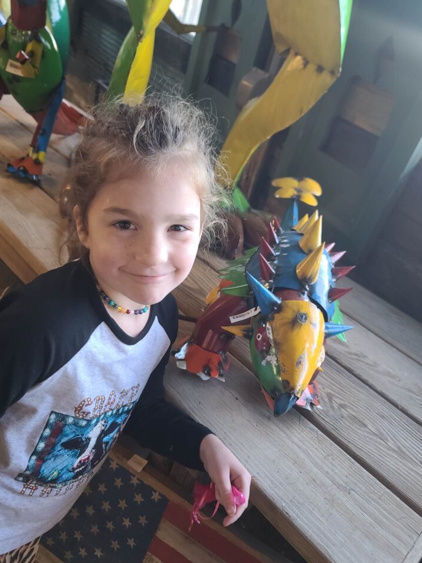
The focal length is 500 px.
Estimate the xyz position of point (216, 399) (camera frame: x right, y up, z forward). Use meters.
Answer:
(0.01, -0.23, 0.96)

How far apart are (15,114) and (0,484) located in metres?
1.56

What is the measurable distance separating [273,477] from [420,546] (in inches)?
9.8

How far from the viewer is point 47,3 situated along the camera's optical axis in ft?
4.51

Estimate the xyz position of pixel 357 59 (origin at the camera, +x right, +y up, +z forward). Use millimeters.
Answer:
(427, 646, 1452)

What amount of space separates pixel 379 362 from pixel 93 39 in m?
2.28

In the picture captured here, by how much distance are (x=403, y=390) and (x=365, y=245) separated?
0.55 m

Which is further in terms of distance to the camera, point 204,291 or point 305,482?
point 204,291

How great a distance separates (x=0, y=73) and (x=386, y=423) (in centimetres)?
136

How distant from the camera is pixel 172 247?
70cm

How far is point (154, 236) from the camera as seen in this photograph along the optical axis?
0.67 meters

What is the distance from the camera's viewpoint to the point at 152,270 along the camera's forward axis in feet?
2.23

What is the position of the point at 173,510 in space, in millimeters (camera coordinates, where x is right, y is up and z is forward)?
(-78, -476, 1023)

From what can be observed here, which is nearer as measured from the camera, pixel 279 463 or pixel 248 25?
pixel 279 463

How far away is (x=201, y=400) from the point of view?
0.95 meters

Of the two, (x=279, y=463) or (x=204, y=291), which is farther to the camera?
(x=204, y=291)

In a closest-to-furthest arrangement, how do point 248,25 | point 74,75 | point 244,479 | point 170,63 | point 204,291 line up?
point 244,479 → point 204,291 → point 248,25 → point 170,63 → point 74,75

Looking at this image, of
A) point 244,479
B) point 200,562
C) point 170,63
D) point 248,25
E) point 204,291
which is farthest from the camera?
point 170,63

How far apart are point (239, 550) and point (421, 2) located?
4.56 feet

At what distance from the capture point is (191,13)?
2278 mm

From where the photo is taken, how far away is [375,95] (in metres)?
1.45

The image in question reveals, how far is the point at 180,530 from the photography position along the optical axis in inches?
40.7

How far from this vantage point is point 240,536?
100 centimetres
